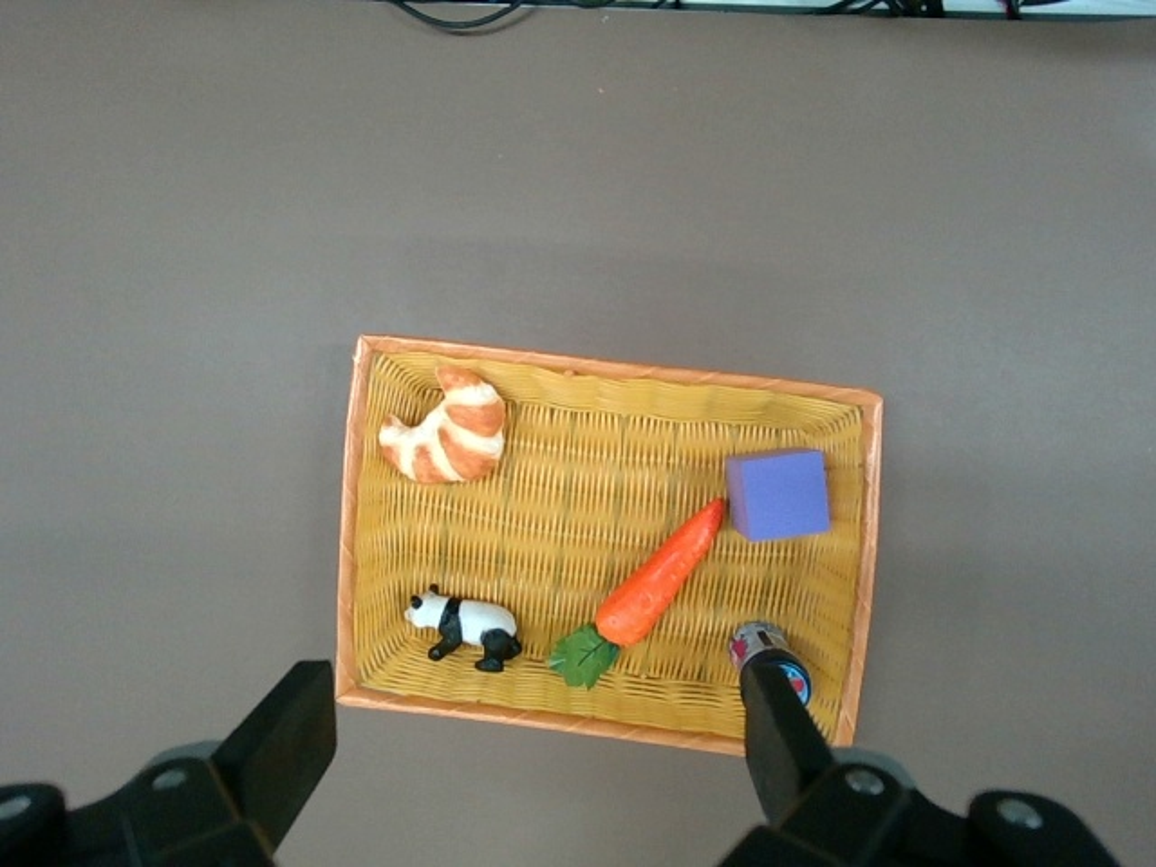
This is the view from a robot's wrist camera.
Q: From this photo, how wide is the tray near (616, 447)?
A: roughly 277 millimetres
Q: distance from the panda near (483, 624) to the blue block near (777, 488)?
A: roughly 250 millimetres
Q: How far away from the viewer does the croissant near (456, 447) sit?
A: roughly 533 millimetres
